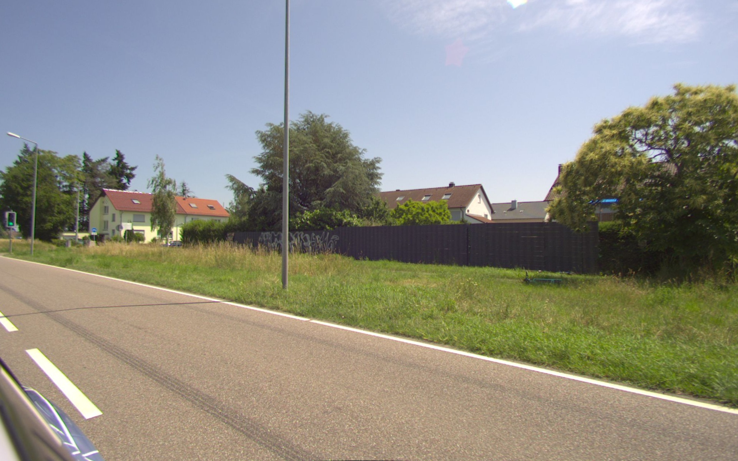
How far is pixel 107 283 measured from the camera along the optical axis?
1269 centimetres

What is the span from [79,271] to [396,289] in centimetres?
1565

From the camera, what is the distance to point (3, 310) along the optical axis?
7940mm

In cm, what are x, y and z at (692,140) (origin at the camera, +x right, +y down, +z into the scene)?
(897, -236, 1044)

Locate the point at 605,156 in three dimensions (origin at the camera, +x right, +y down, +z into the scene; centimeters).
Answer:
(652, -189, 1031)

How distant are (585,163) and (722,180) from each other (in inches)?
143

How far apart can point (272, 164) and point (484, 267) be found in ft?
55.5

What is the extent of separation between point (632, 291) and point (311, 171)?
74.4ft

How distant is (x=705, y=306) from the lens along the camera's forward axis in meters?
6.80

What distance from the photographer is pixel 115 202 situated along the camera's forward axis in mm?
67412

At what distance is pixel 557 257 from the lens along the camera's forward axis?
15.7m

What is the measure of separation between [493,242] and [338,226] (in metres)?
11.7

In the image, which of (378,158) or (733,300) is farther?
(378,158)

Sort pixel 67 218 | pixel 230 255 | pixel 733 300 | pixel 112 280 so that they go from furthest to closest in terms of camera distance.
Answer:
pixel 67 218
pixel 230 255
pixel 112 280
pixel 733 300

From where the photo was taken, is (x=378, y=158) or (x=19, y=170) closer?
(x=378, y=158)

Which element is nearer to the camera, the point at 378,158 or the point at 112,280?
the point at 112,280

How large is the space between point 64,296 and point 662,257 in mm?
18668

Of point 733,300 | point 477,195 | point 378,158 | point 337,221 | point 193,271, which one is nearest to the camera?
point 733,300

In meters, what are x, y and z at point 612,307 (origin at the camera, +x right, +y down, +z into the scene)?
(4.54, 1.40, 6.99)

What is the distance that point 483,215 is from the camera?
56693mm

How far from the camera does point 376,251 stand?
22.3 meters

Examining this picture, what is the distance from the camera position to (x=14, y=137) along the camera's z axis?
1086 inches

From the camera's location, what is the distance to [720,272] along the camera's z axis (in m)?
11.2
